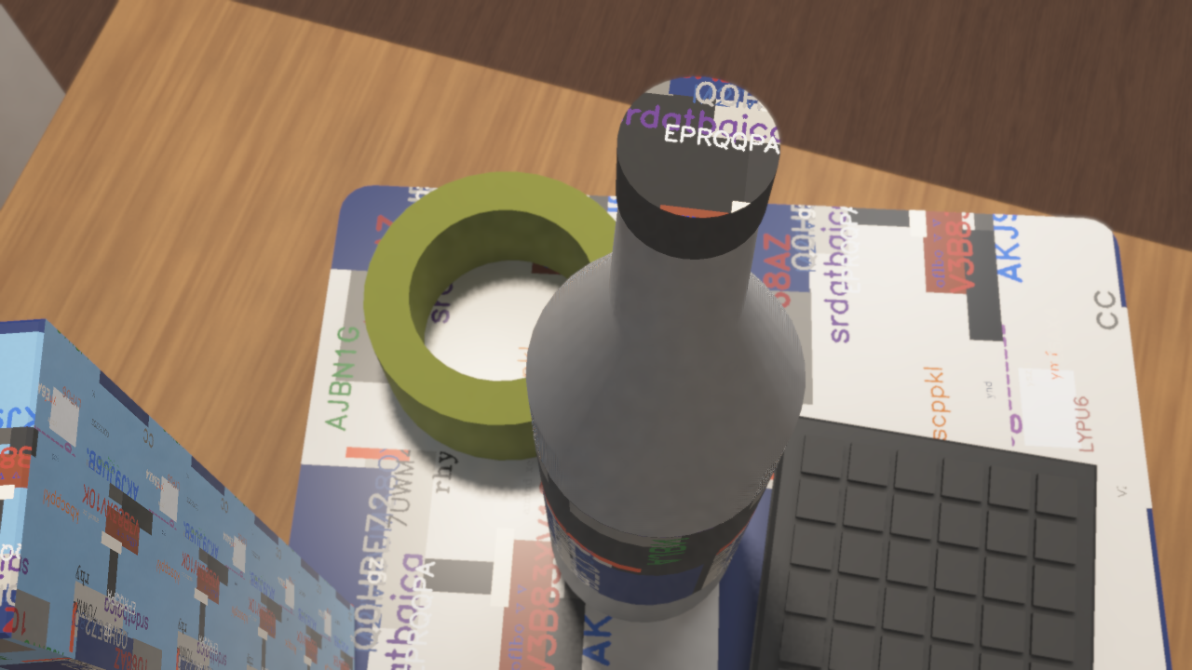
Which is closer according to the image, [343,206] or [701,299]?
[701,299]

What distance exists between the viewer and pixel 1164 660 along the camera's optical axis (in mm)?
479

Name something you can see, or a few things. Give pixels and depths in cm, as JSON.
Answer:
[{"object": "bottle", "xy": [667, 362], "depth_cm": 27.6}]

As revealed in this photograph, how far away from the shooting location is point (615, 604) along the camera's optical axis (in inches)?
17.97

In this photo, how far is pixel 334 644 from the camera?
442mm

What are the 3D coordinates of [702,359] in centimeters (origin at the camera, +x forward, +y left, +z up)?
(27.6, -2.4, -0.6)

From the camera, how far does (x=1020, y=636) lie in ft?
1.527

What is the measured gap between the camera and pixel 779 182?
56.2 centimetres

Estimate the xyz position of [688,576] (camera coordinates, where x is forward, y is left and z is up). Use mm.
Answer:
(408, -31, -82)

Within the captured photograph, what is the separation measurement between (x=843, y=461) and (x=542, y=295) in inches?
5.91

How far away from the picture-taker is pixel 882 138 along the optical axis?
5.462 feet

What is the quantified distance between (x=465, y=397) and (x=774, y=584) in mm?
142

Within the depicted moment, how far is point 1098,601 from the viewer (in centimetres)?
48.7

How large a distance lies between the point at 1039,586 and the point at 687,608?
13.8 centimetres

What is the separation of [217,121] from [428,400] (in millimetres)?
202

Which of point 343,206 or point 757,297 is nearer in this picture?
point 757,297

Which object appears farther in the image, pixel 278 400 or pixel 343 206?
pixel 343 206

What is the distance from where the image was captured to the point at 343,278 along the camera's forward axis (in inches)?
21.38
